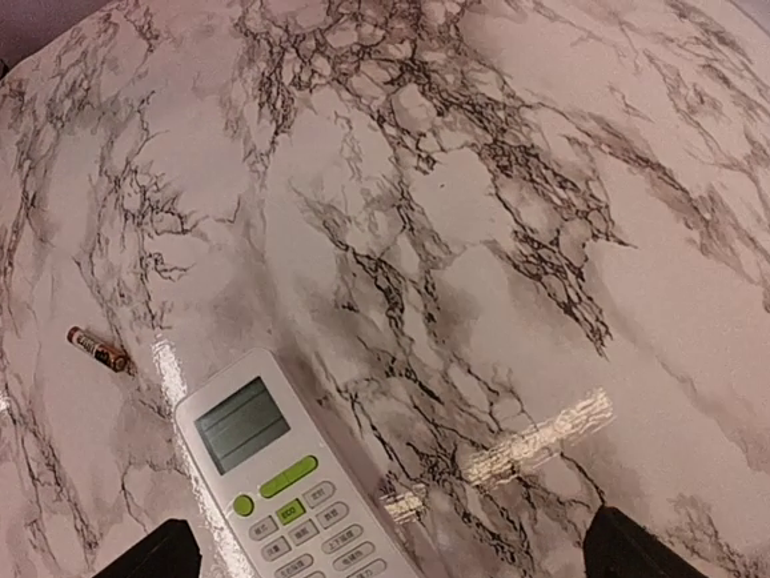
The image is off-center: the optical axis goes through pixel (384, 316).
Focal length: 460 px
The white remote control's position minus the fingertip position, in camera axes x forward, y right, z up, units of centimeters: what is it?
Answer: [6.8, -3.0, -3.3]
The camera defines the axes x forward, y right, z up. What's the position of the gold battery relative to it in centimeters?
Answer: [20.5, -13.6, -2.2]
